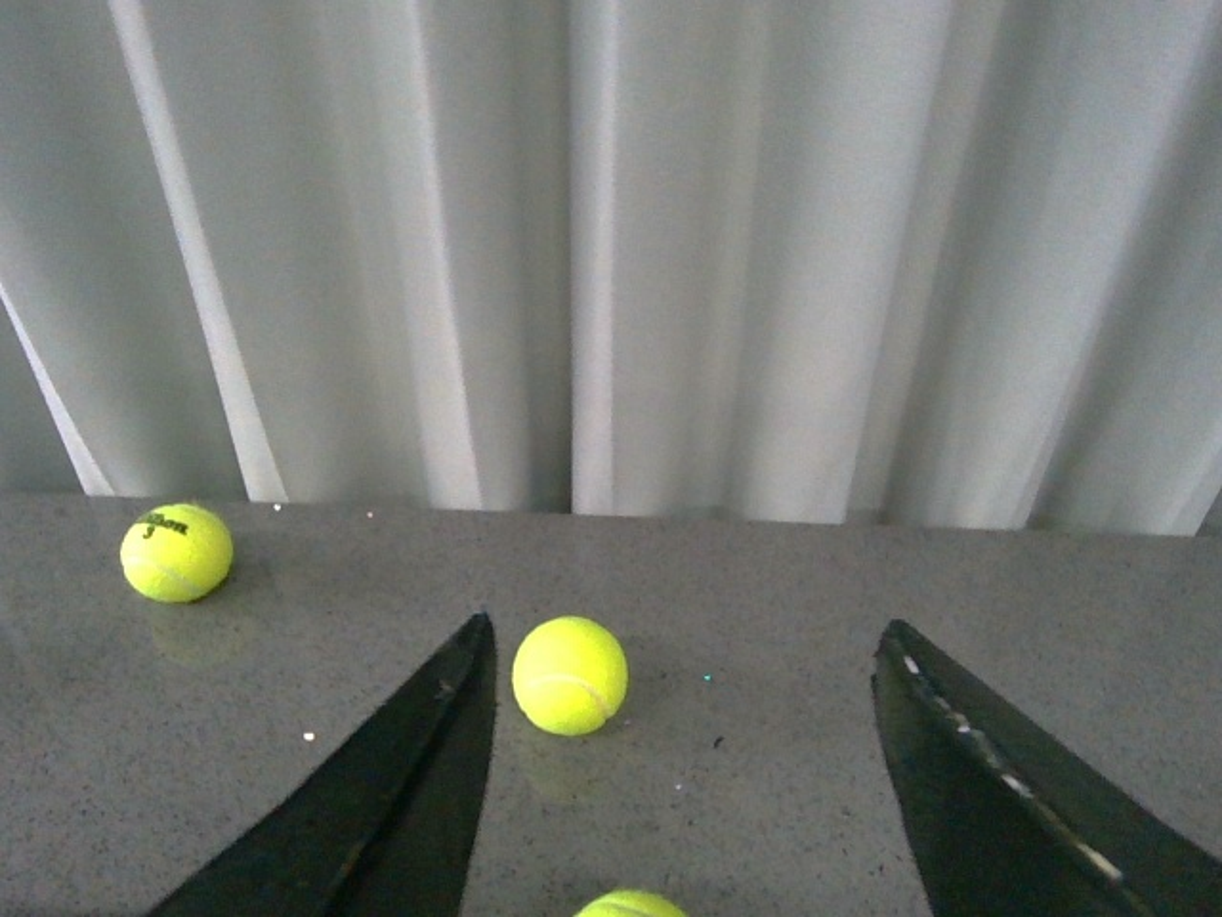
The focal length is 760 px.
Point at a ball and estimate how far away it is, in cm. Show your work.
Position in the image: (569, 667)
Endpoints: (569, 618), (569, 734)
Apparent size = 734 - 618 = 116 px
True size: about 6.5 cm
Distance = focal length * true size / apparent size = 760 * 6.5 / 116 = 42.6 cm
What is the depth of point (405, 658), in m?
0.50
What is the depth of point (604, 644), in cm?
43.6
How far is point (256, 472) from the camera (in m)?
0.64
